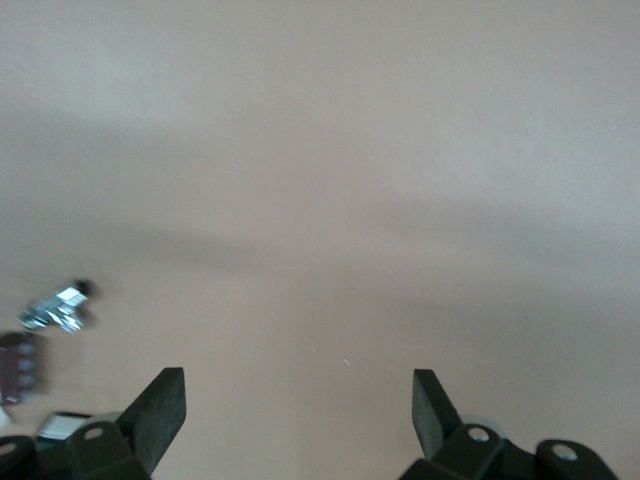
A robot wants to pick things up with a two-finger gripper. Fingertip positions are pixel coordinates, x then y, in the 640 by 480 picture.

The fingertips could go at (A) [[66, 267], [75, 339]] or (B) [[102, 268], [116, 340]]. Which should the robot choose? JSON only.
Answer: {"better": "A", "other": "misses"}

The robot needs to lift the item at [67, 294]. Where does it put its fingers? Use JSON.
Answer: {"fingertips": [[46, 284], [87, 336]]}

